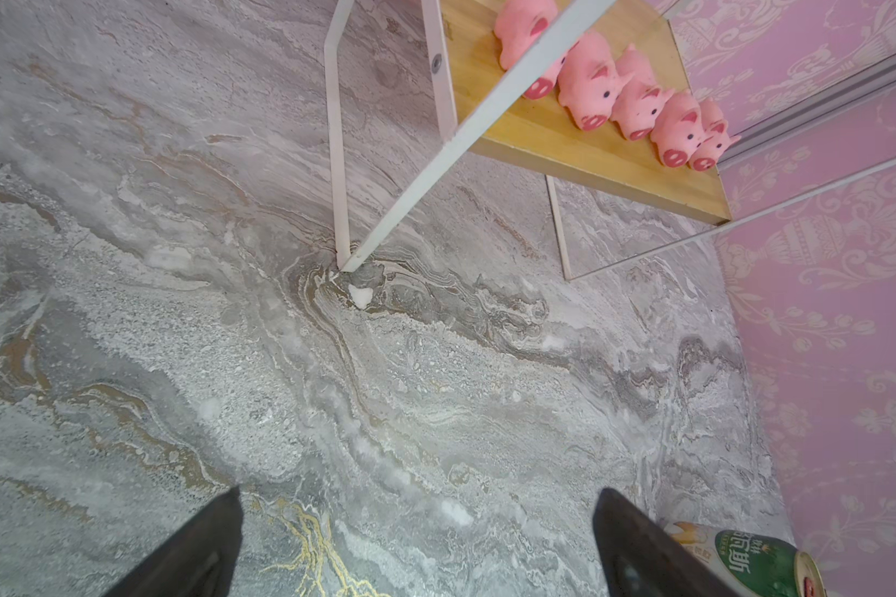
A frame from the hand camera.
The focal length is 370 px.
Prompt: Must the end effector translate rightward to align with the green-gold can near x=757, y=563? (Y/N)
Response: Y

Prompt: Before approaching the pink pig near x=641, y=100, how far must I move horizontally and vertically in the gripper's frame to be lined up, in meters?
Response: It's 0.133 m to the right and 0.089 m up in the gripper's frame.

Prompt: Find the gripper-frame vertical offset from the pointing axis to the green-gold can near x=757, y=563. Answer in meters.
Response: The gripper should go 0.264 m down.

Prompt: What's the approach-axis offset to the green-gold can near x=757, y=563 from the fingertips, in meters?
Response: About 0.134 m, forward only.

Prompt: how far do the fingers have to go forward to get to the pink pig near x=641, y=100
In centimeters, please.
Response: 18.2 cm from the fingertips.

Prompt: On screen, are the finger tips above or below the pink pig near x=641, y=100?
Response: In the image, the finger tips are below the pink pig near x=641, y=100.

